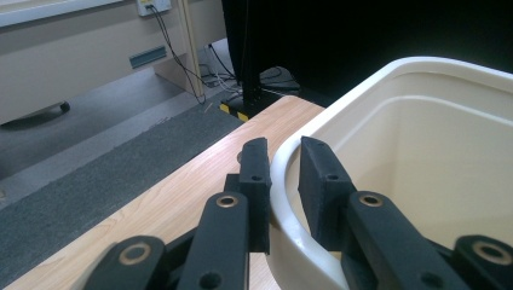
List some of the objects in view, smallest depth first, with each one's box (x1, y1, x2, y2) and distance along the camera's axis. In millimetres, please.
- black curtain: [223, 0, 513, 98]; 1369 mm
- black cable: [206, 79, 232, 88]; 1915 mm

